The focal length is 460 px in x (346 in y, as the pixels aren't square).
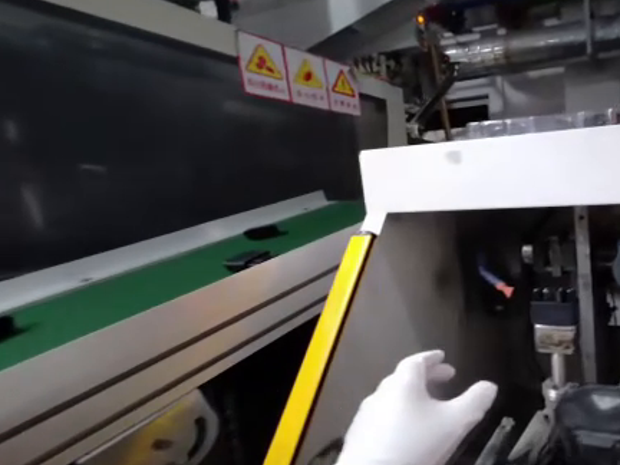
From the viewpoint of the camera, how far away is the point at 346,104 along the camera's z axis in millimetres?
1473

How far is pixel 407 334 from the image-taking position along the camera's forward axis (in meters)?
0.671

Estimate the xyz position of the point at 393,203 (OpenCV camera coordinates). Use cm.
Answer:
(9.8, -4.8, 57.5)

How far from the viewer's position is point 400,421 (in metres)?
0.282

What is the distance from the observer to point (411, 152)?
536mm

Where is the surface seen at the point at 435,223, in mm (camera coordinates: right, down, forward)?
(192, -19, 727)

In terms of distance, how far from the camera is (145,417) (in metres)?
0.516

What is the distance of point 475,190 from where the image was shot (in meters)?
0.500

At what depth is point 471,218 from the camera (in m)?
0.912

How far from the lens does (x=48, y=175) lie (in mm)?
1347

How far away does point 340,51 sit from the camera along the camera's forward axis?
211.0 cm
